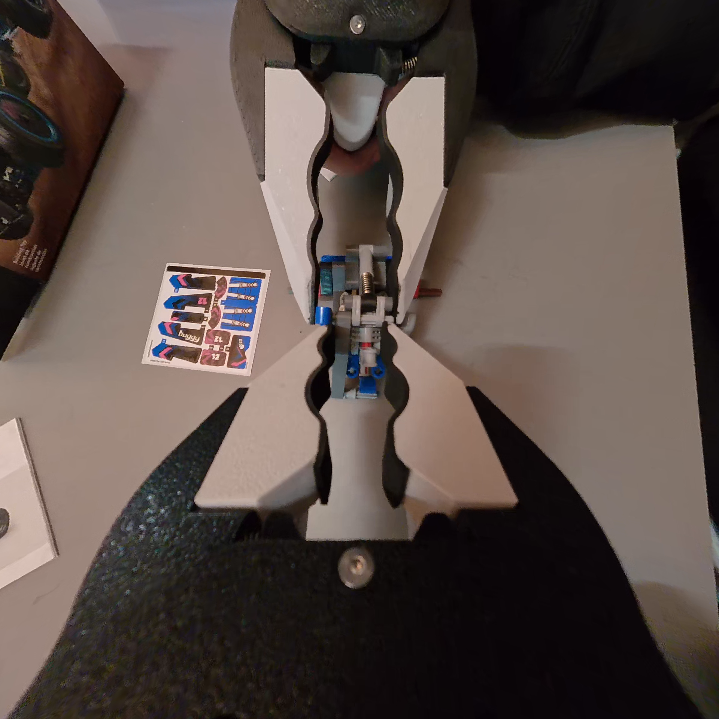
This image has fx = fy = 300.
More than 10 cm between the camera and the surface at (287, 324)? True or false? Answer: true
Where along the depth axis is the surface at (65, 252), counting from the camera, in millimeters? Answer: 246 mm
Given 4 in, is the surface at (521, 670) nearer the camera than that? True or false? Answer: true
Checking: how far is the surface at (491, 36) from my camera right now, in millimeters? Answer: 175 mm
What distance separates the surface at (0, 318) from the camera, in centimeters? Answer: 22.2 cm
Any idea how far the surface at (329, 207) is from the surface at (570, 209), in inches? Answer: 6.6 in
